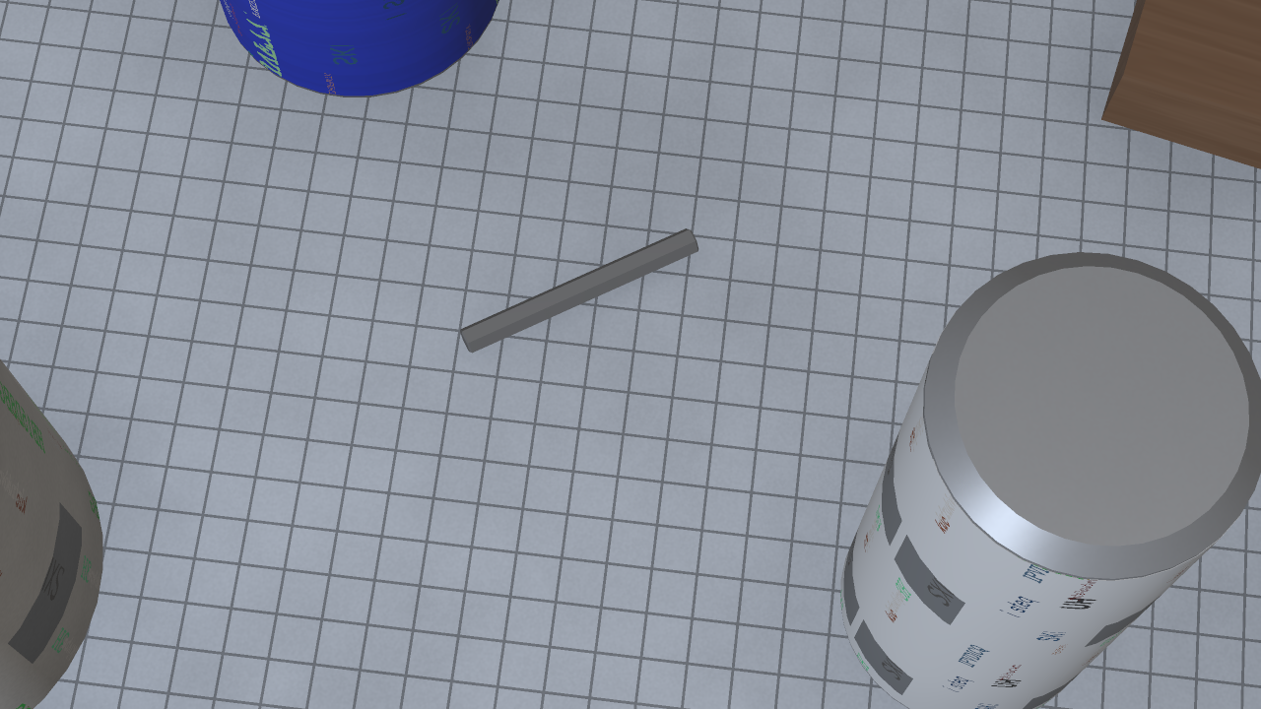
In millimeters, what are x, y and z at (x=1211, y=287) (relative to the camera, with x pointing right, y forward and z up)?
(129, 483, 15)

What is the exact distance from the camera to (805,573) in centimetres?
46.0

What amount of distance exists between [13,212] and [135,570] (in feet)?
0.290

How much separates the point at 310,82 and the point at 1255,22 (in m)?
0.210

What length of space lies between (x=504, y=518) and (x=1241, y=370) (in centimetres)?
17.9

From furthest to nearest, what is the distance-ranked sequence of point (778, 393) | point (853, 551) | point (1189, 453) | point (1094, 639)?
point (778, 393) > point (853, 551) > point (1094, 639) > point (1189, 453)

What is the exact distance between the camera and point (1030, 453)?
329 millimetres

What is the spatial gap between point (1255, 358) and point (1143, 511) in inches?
6.47

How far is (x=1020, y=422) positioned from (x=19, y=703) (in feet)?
0.710

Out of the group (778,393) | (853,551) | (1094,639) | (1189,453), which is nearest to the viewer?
(1189,453)

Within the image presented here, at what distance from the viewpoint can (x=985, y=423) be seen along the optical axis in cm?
33.1

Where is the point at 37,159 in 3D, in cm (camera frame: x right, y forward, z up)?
(-13.3, 49.0, 4.4)

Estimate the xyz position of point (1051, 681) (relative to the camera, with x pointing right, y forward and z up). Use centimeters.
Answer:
(7.9, 40.8, -6.1)

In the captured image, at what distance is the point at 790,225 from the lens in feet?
1.597

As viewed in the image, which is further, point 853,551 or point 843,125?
point 843,125

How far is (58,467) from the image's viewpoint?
1.384 ft

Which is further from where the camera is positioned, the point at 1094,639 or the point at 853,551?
the point at 853,551

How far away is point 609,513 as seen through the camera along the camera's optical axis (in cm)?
46.4

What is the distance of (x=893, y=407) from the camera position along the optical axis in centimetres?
47.3

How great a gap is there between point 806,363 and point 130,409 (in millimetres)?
147

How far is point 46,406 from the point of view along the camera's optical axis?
470 millimetres

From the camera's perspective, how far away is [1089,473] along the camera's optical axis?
1.077ft

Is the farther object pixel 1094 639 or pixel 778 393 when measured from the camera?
pixel 778 393
